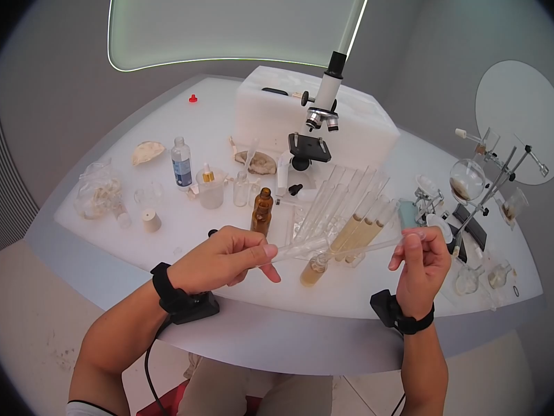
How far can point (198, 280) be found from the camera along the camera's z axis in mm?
203

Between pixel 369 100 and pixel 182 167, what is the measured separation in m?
0.605

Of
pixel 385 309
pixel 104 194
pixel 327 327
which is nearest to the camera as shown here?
pixel 385 309

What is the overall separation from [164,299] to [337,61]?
17.39 inches

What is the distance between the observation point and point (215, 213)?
1.294ft

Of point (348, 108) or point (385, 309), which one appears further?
point (348, 108)

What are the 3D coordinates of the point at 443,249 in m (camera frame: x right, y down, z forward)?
(0.196, 0.050, 0.192)

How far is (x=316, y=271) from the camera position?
0.299 m

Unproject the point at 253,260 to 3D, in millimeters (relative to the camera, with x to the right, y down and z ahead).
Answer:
(-26, 57, 224)

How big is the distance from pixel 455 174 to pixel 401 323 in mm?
387

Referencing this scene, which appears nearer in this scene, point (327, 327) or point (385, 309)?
point (385, 309)

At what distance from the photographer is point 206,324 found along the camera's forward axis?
0.264m

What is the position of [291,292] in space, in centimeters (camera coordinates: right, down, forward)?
(2.3, 13.6, 32.4)

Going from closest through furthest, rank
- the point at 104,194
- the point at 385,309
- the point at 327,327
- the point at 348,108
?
the point at 385,309 < the point at 327,327 < the point at 104,194 < the point at 348,108

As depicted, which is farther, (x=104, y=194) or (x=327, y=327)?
(x=104, y=194)

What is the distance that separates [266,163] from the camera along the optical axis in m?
0.494

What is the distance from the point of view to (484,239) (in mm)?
498

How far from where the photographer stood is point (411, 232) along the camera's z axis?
20.8 cm

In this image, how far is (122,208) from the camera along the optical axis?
327 millimetres

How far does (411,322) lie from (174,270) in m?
0.307

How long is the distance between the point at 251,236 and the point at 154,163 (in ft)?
1.105

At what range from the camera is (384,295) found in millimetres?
272

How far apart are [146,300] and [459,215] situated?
0.882 meters
